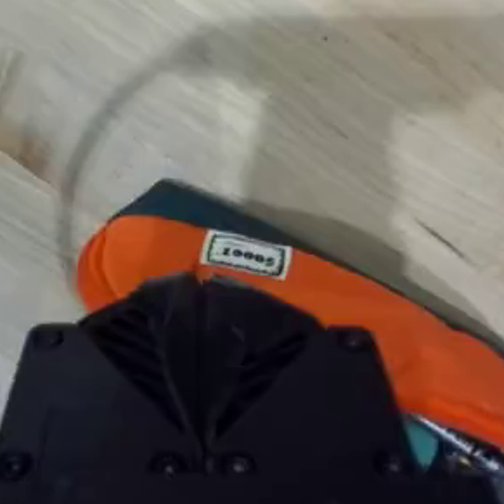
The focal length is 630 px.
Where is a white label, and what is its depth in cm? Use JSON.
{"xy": [232, 252], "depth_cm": 26.7}
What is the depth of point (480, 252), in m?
0.30
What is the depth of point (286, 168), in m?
0.30
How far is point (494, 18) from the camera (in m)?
0.28
